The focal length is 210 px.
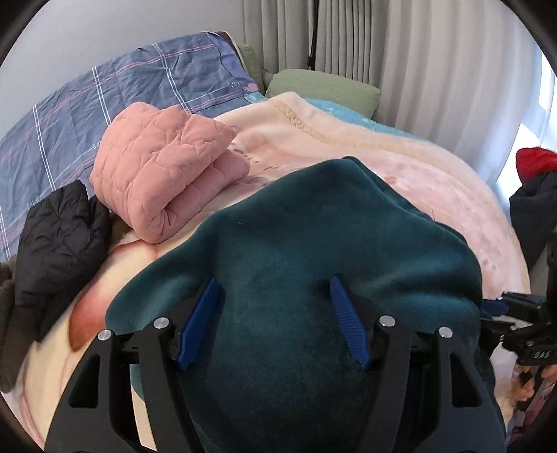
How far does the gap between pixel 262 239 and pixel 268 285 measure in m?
0.029

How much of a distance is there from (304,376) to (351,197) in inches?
4.35

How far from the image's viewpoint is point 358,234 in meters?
0.122

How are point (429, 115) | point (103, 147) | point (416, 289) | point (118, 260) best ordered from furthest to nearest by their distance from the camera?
point (429, 115) → point (103, 147) → point (118, 260) → point (416, 289)

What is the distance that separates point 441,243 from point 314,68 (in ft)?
3.767

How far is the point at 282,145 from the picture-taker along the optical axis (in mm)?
509

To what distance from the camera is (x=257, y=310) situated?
9.8cm

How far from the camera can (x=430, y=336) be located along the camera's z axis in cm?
6.1

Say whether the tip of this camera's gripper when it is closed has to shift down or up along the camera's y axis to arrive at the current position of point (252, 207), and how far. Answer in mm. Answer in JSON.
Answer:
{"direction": "up", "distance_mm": 47}

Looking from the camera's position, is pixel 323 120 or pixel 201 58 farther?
pixel 201 58

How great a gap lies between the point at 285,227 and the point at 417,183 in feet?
0.927

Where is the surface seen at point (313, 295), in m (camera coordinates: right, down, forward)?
(0.019, 0.034, 0.103)

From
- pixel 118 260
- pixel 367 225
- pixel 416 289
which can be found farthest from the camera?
pixel 118 260

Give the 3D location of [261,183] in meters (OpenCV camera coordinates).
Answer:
(-0.023, -0.072, 0.344)

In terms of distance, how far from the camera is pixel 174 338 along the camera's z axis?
0.217 ft

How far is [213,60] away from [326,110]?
587mm

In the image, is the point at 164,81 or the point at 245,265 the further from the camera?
the point at 164,81

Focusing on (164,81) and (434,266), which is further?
(164,81)

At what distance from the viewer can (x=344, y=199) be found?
0.136 m

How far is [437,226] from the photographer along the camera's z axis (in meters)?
0.116

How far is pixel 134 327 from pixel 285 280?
0.297 feet

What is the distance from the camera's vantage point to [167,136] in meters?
0.258

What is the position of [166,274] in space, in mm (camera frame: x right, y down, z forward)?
(-64, 27, 111)

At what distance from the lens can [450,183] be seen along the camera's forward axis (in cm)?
28.9

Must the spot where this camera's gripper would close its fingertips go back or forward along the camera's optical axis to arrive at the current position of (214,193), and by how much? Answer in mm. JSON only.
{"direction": "forward", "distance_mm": 186}

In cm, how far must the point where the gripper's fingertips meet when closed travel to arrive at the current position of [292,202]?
5.2

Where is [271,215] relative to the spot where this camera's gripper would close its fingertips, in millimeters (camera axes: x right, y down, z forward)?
(-3, -42, 1)
